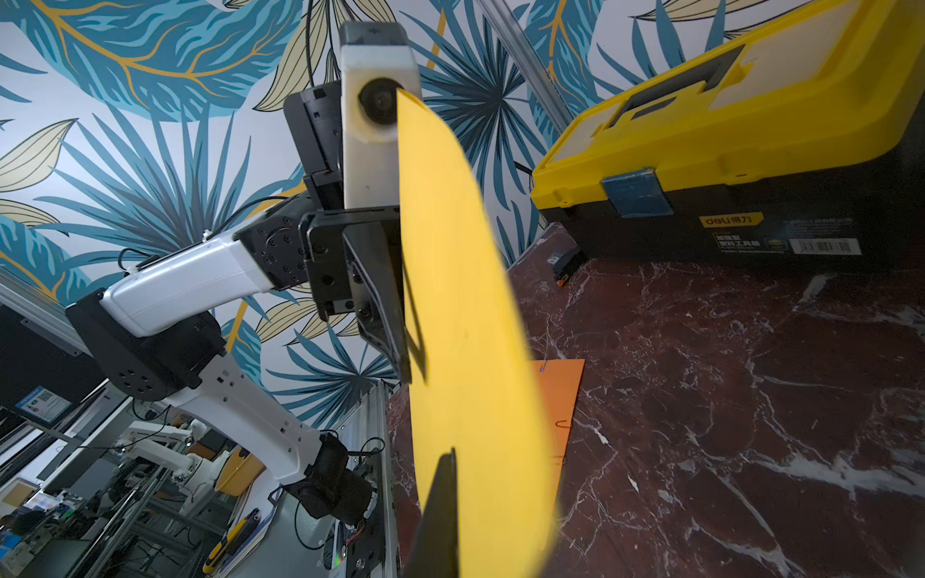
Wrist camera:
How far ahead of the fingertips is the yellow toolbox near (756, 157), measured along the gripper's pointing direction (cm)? 21.5 cm.
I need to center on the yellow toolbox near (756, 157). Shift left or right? Right.
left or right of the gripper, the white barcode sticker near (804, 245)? Right.
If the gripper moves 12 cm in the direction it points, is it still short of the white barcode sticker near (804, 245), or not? Yep.
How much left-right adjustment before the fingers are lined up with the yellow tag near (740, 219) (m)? Right 0.279 m.
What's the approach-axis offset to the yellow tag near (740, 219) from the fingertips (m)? 0.252 m.
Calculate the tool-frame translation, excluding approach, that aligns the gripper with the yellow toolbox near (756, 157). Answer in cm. Right 24.0 cm, up 5.7 cm.
